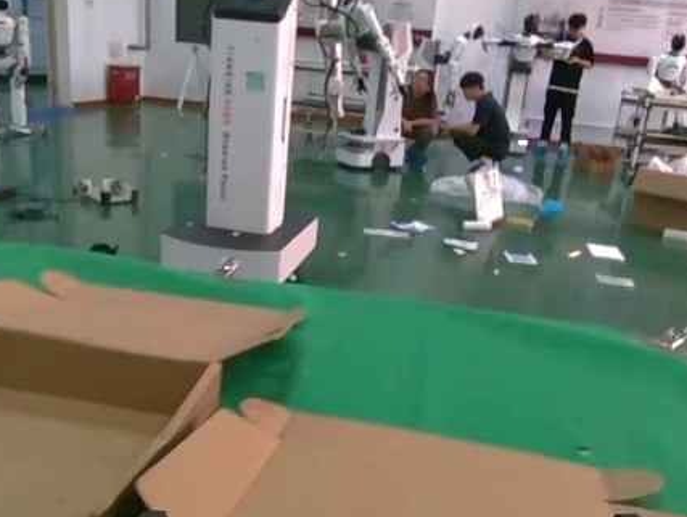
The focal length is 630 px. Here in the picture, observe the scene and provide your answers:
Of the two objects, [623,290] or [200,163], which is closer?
[623,290]

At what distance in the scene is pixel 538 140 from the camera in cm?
645.5

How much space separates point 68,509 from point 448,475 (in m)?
0.245

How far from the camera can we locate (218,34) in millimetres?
2415

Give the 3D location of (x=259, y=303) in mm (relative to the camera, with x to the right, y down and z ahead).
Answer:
(-95, 52, 720)

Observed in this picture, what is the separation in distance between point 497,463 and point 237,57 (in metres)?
2.247

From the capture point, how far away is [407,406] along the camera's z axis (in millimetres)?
540

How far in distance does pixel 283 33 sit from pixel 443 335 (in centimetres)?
203.7

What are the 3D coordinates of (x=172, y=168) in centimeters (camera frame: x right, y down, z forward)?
(-134.8, -71.1, 498.5)

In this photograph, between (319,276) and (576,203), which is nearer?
(319,276)

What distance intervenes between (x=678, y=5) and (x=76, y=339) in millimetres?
7105

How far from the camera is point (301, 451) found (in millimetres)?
438

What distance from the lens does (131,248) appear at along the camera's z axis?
10.554 ft

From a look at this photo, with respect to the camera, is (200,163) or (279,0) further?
(200,163)

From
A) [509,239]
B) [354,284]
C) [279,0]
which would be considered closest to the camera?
[279,0]

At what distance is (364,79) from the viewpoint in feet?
16.845

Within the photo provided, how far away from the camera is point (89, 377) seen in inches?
19.87

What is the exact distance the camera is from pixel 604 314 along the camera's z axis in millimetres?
2913

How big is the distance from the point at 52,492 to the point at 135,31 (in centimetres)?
764.5

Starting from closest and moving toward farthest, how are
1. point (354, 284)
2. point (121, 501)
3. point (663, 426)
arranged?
point (121, 501) < point (663, 426) < point (354, 284)

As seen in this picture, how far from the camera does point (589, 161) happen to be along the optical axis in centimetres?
620.2

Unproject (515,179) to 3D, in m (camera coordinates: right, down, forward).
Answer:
(1.417, -0.648, 5.208)

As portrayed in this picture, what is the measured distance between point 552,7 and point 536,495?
6820mm
